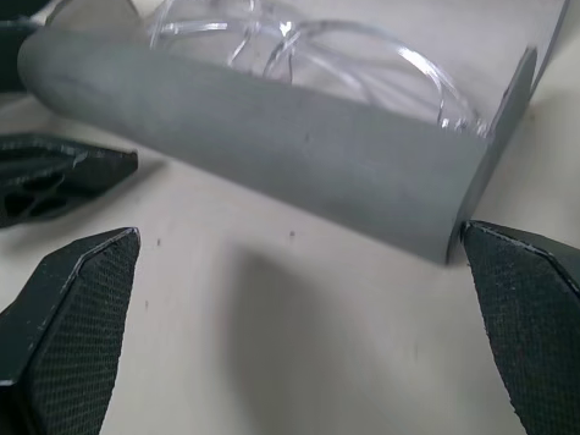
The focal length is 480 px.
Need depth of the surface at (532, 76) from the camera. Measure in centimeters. 12.7 centimeters from the camera.
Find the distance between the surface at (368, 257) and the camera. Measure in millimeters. That's 119 millimeters.
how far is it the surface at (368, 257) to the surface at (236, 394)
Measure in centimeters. 4.4 centimeters
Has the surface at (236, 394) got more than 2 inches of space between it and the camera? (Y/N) Y.
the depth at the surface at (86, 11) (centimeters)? Roughly 16.3 centimeters.
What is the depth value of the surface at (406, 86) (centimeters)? Somewhere near 13.9 centimeters.
